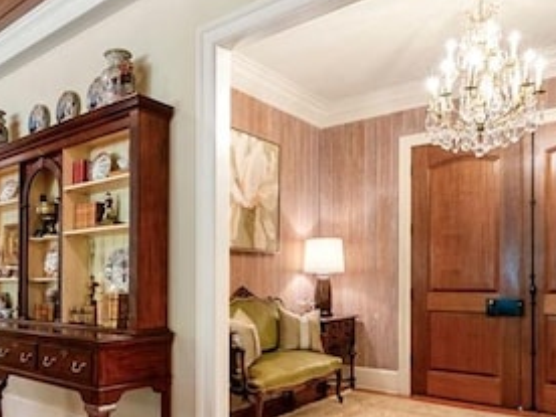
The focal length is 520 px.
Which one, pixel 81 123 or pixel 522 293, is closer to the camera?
pixel 81 123

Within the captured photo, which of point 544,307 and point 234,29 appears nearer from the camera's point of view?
point 234,29

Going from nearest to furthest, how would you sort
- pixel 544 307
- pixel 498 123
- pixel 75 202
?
pixel 75 202
pixel 498 123
pixel 544 307

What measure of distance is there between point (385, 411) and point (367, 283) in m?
1.44

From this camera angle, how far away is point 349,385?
5126 mm

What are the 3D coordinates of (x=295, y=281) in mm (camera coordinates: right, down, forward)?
(139, 743, 5200)

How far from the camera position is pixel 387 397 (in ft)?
15.9

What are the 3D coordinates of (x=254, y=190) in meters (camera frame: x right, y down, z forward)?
(-0.23, -0.13, 4.64)

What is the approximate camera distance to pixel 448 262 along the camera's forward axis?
5010 mm

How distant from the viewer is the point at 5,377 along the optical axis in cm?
280

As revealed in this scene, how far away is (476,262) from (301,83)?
2260 millimetres

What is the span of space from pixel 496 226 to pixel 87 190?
3.49 meters

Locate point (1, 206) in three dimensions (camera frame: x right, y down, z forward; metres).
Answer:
(-2.06, -0.02, 3.63)

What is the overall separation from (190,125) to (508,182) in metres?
3.18

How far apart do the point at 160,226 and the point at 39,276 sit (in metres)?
1.19

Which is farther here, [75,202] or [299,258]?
[299,258]

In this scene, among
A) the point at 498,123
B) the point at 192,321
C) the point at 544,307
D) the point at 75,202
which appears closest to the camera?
the point at 192,321

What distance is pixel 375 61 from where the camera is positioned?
4707mm

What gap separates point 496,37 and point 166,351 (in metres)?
2.95

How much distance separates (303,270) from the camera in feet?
17.2

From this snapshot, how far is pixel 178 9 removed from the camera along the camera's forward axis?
2939mm

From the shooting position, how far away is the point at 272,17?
2540 mm

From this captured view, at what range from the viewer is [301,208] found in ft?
17.6
